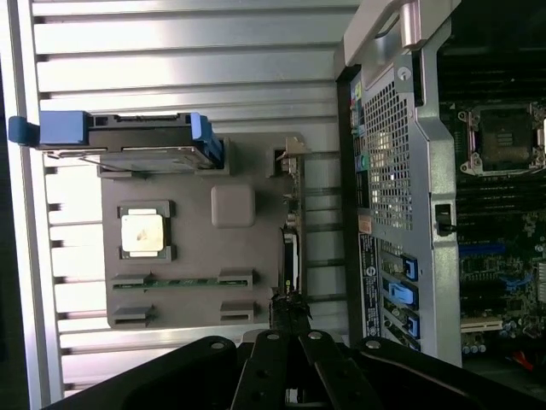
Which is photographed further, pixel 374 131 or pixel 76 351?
pixel 76 351

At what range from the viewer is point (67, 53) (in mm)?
358

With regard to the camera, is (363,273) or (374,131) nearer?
(374,131)

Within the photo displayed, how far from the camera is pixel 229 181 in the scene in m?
0.36

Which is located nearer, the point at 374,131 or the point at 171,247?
the point at 374,131

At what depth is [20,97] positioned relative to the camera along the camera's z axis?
0.36 metres

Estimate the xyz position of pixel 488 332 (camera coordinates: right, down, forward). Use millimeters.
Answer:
(236, 135, 363)

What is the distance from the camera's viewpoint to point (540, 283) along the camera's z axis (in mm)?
363

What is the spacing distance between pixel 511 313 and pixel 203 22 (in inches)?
18.29

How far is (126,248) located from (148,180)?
75 mm

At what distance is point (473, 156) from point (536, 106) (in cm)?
8.8

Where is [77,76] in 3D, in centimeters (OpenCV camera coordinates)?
(-21.1, -14.3, 36.0)

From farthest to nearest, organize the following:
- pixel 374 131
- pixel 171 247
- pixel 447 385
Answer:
pixel 171 247 → pixel 374 131 → pixel 447 385

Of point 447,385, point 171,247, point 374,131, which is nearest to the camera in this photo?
point 447,385

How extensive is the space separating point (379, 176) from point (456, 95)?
0.15m

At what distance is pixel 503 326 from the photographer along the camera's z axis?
0.36 meters

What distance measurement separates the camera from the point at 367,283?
0.36m

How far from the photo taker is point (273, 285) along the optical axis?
0.37 metres

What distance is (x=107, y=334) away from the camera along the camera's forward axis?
0.37m

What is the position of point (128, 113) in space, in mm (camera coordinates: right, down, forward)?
(-156, -104, 363)

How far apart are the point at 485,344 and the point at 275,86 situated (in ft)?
1.19

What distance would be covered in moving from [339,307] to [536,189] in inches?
9.82

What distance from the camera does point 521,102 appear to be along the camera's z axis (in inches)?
14.09
